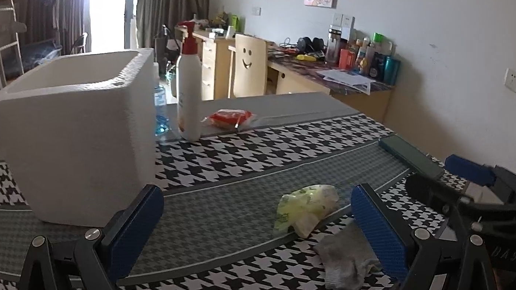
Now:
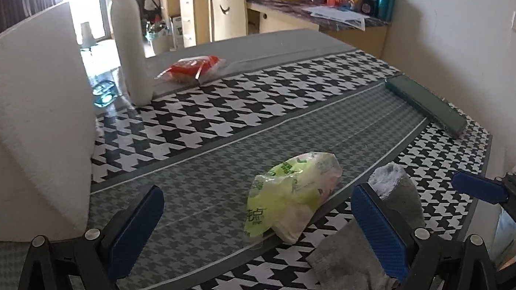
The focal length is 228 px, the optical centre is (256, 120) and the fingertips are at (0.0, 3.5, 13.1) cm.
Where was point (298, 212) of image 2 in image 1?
[309, 217]
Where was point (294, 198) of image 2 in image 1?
[307, 208]
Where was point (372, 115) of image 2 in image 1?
[364, 165]
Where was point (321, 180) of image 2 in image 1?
[324, 200]
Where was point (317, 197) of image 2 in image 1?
[322, 211]
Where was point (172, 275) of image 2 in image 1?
[223, 253]
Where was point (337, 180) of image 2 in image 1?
[335, 203]
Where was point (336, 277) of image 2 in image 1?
[332, 260]
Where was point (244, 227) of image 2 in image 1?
[274, 226]
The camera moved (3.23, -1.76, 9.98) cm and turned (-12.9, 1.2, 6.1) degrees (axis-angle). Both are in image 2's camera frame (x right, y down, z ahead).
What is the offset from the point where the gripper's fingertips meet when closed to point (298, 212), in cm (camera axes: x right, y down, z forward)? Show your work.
Match in image 1: (309, 217)
Lens distortion: too large to triangulate
Estimated depth ≈ 14.6 cm
Right of the camera ≈ 2.9 cm
Down from the camera ≈ 6.4 cm
Offset = (right, down, depth) − fingertips = (2.9, 6.4, 14.6) − (0.0, 3.5, 13.1) = (2.9, 2.9, 1.5) cm
Is that point where the fingertips would close? no
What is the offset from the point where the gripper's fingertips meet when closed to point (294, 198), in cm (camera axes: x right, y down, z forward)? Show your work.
Match in image 1: (307, 208)
Lens distortion: too large to triangulate
Estimated depth ≈ 14.8 cm
Right of the camera ≈ 2.6 cm
Down from the camera ≈ 5.4 cm
Offset = (right, down, depth) − fingertips = (2.6, 5.4, 14.8) − (0.0, 3.5, 13.1) = (2.6, 1.9, 1.7) cm
Is that point where the fingertips would close? no
